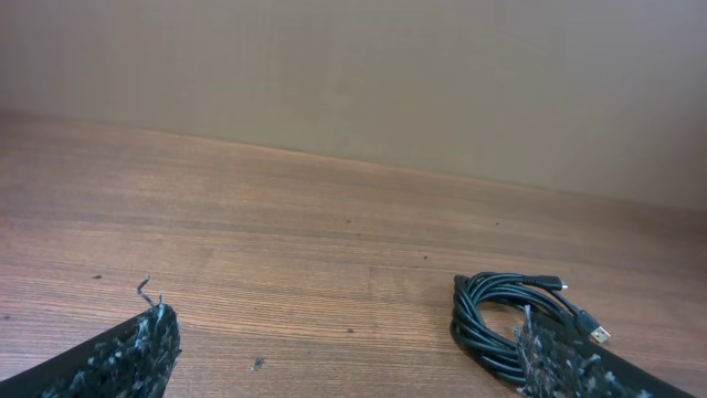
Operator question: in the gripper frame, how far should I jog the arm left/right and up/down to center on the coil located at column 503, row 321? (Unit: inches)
Shift 5.9 in to the right and 7.6 in down.
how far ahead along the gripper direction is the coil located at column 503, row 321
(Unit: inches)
Close to 7.7 in.
